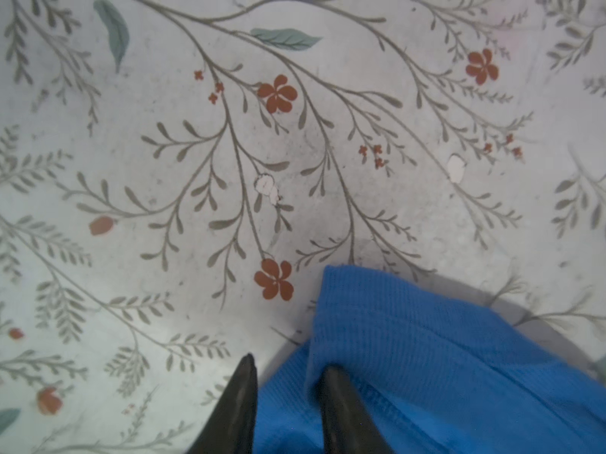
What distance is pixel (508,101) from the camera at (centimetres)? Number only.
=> 12
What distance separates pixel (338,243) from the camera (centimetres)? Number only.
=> 12
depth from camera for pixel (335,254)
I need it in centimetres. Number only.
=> 12
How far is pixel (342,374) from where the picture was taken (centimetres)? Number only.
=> 8
